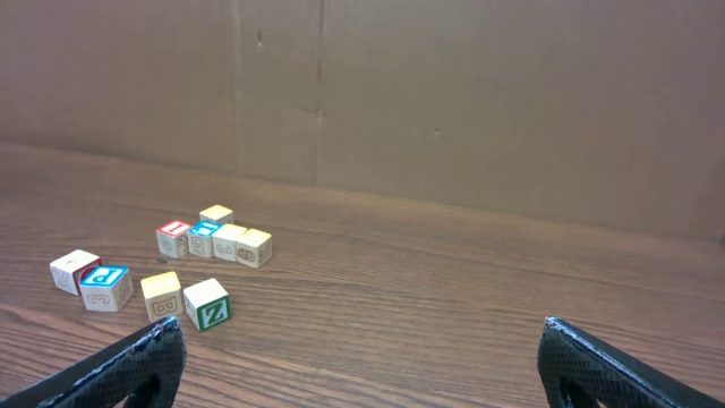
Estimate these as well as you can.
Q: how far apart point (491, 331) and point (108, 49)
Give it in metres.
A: 0.728 m.
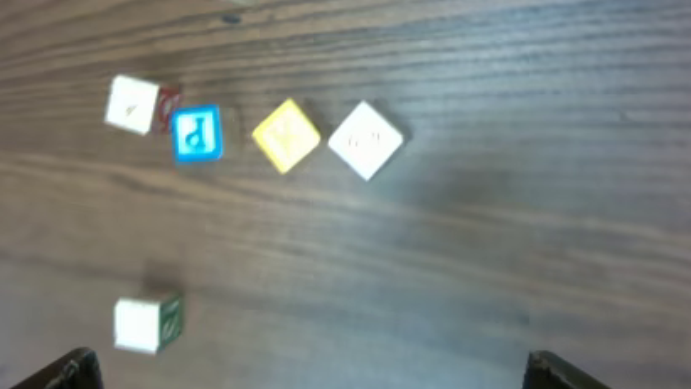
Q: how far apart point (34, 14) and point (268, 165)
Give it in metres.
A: 0.202 m.
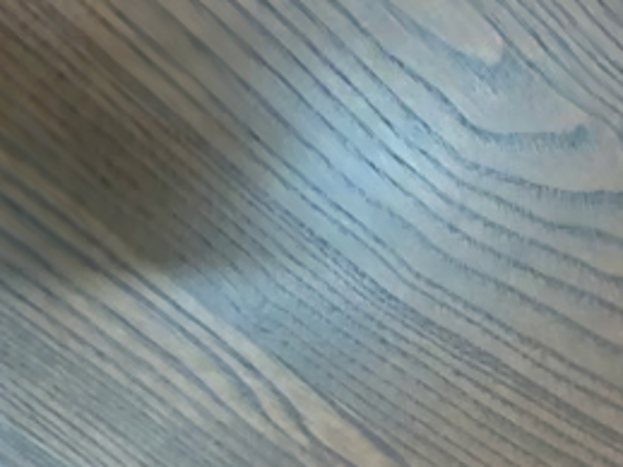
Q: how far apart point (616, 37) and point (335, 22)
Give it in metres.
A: 0.090 m.
